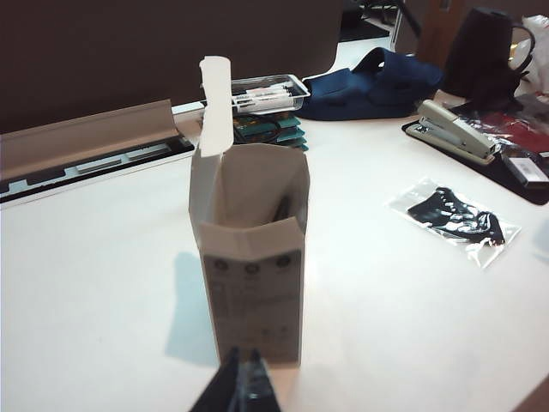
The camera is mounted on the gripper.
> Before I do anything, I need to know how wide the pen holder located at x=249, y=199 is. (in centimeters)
I'd put it at 7.5 centimeters.
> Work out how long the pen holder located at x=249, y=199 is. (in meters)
Roughly 0.186 meters.
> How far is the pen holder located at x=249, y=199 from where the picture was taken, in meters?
Somewhere near 0.402 meters.
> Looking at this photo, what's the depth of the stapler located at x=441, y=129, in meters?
It's 0.714 meters away.
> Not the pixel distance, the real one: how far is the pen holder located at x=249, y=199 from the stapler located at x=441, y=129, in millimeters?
Somewhere around 470 millimeters.
